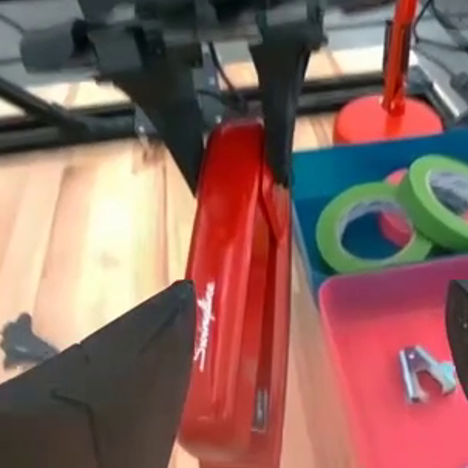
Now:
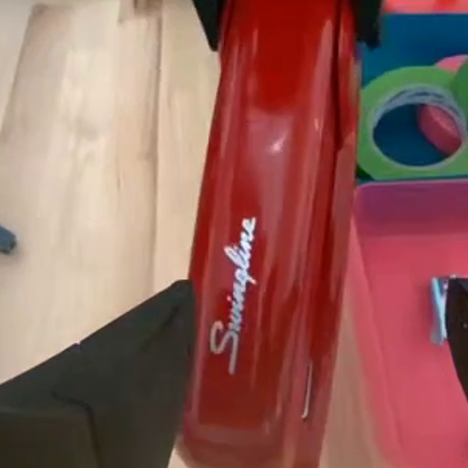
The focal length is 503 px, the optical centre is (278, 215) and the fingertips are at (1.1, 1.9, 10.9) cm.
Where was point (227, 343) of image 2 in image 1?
[199, 355]
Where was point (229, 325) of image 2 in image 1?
[200, 343]
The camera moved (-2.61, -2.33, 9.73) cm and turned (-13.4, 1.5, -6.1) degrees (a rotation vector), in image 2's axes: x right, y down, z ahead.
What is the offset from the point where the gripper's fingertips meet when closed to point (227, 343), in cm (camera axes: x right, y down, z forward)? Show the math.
In image 1: (199, 355)
Lens distortion: small
Corrected for the turn = (199, 355) rotated by (13.4, -1.5, 6.1) degrees = (180, 225)
Disparity in y = 225 - 343 = -118 px
Pixels from centre = 225 - 215 = 10 px
Depth = (focal length * move down - pixels from centre * move ahead) / disparity = (503 * (-2.33) - 10 * 9.73) / (-118) = (-1171.99 - 97.3) / (-118) = -1269.29 / (-118) = 10.8 cm
Right of the camera = (x - centre x) * depth / focal length = (227 - 278) * 10.8 / 503 = -1.1 cm
Down from the camera = (y - centre y) * depth / focal length = (343 - 215) * 10.8 / 503 = 2.7 cm
From the fingertips = (right, down, depth) - fingertips = (-1.1, 2.7, 10.8) - (1.1, 1.9, 10.9) = (-2.2, 0.8, -0.1) cm
If I closed now, would that point be between the fingertips? maybe
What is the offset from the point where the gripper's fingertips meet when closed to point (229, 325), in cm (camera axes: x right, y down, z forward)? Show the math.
In image 1: (200, 343)
Lens distortion: small
Corrected for the turn = (200, 343) rotated by (13.4, -1.5, 6.1) degrees = (182, 214)
Disparity in y = 214 - 325 = -111 px
Pixels from centre = 214 - 215 = -1 px
Depth = (focal length * move down - pixels from centre * move ahead) / disparity = (503 * (-2.33) - (-1) * 9.73) / (-111) = (-1171.99 - (-9.73)) / (-111) = -1162.26 / (-111) = 10.5 cm
Right of the camera = (x - centre x) * depth / focal length = (229 - 278) * 10.5 / 503 = -1.0 cm
Down from the camera = (y - centre y) * depth / focal length = (325 - 215) * 10.5 / 503 = 2.3 cm
From the fingertips = (right, down, depth) - fingertips = (-1.0, 2.3, 10.5) - (1.1, 1.9, 10.9) = (-2.1, 0.4, -0.4) cm
If I closed now, would that point be between the fingertips? maybe
